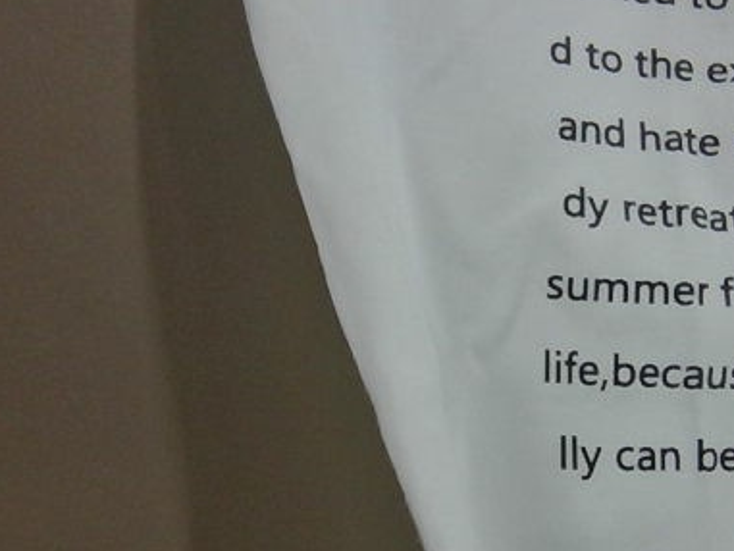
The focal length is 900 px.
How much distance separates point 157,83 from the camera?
228 mm

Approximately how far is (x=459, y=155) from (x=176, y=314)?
79mm

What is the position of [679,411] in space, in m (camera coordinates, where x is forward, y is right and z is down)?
(0.218, 0.078, 0.034)

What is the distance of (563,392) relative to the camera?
0.708 feet

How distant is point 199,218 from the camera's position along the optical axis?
0.223 m

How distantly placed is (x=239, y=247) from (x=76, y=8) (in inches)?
2.74

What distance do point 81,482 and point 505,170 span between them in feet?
0.409

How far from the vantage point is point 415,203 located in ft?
0.726

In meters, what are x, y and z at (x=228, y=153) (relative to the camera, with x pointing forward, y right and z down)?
(0.227, -0.034, -0.030)

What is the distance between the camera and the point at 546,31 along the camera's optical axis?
0.772ft

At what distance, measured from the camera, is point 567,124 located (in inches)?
9.04

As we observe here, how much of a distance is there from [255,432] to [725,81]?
15.4 centimetres

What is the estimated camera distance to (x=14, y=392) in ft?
0.685

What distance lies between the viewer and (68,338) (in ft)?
0.698

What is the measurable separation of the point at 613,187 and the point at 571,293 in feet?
0.100

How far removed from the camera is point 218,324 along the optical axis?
219 millimetres

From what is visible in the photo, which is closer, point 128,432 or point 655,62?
point 128,432

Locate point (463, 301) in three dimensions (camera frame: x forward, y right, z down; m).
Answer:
(0.218, 0.024, 0.006)

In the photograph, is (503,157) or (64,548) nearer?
(64,548)

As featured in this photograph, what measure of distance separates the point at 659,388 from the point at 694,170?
0.059m

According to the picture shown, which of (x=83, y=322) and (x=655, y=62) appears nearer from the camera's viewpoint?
(x=83, y=322)
